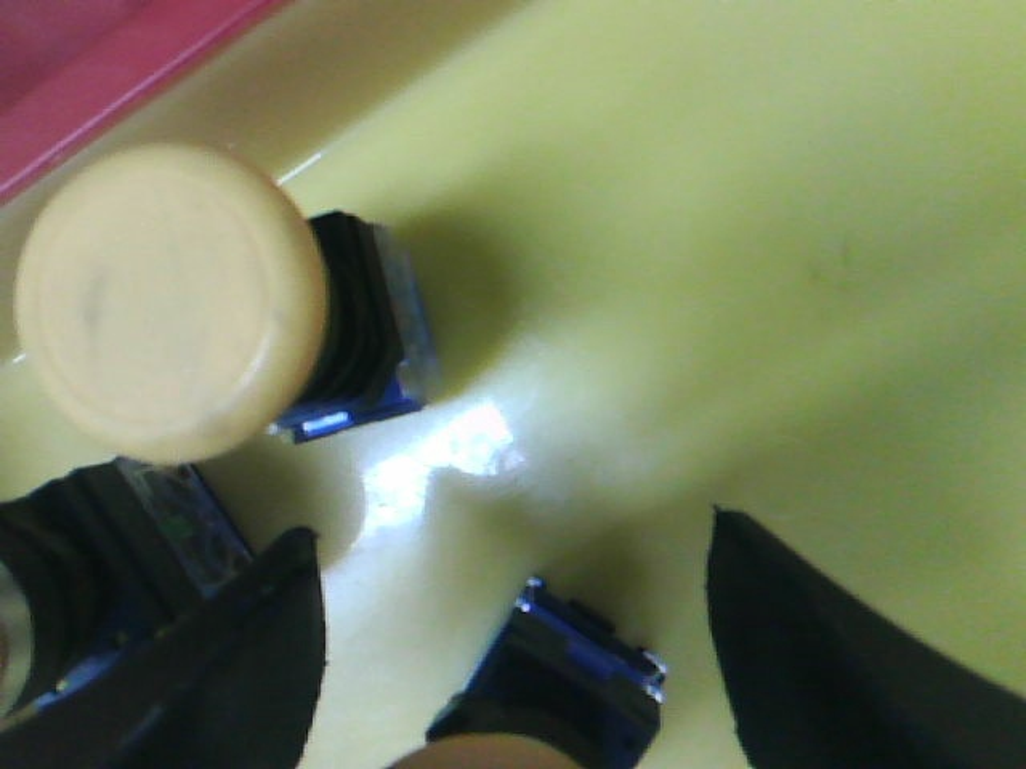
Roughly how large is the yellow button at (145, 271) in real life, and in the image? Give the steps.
Real span ≈ 3.7 cm
Edge pixels: (67, 186), (277, 415)
Apparent span = √((277 - 67)² + (415 - 186)²) = 311 px
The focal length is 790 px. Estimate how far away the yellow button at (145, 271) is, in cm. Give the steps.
Distance from the camera = focal length · real span / apparent span = 790 · 3.7 / 311 = 9.4 cm
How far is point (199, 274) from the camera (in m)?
0.094
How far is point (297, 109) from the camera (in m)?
0.162
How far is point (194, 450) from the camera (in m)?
0.096
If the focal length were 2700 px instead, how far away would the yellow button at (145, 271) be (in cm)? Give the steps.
Distance from the camera = focal length · real span / apparent span = 2700 · 3.7 / 311 = 32.1 cm
